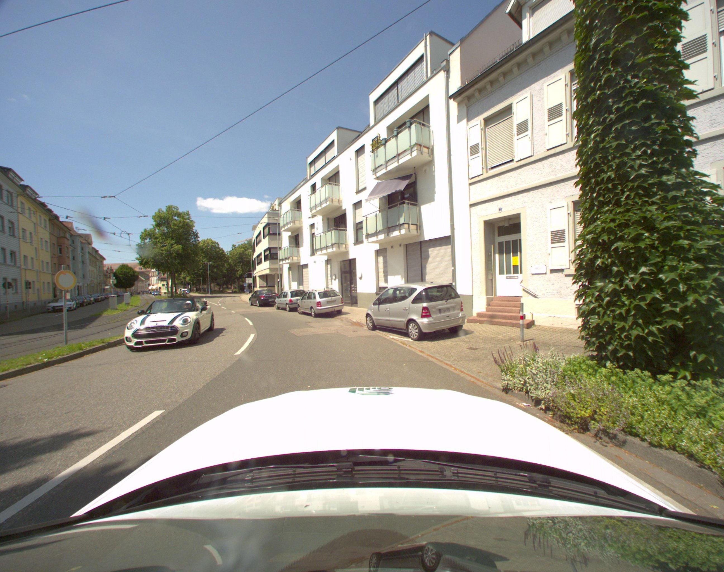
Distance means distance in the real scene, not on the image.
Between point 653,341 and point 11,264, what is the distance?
4725cm

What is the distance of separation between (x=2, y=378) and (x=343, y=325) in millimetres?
8494

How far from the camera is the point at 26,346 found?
954cm

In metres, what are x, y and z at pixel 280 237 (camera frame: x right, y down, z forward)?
(-10.94, -5.84, 33.98)

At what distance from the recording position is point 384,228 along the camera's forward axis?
42.4ft

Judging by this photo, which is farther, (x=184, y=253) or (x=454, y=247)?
(x=184, y=253)

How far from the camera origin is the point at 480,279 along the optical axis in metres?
10.0

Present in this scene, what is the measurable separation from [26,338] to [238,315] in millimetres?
8172

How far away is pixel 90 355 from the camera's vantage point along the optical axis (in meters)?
7.40

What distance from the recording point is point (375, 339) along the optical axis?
7792 mm

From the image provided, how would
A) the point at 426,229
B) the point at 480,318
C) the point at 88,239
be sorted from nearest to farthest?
the point at 480,318
the point at 426,229
the point at 88,239

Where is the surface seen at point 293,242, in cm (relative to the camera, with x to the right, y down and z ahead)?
(-742, -419, 2726)

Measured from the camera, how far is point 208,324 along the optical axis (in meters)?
10.1

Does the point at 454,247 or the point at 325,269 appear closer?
the point at 454,247

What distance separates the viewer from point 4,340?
11.0 meters

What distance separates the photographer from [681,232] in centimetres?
274

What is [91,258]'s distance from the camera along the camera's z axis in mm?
78109

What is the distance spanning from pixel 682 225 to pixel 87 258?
9566 cm

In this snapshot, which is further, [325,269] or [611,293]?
[325,269]

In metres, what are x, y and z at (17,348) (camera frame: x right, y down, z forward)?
(-12.00, 2.18, 9.30)

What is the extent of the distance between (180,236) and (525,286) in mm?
59529

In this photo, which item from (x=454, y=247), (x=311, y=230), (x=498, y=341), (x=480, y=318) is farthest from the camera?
(x=311, y=230)

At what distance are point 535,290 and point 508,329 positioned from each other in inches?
64.9
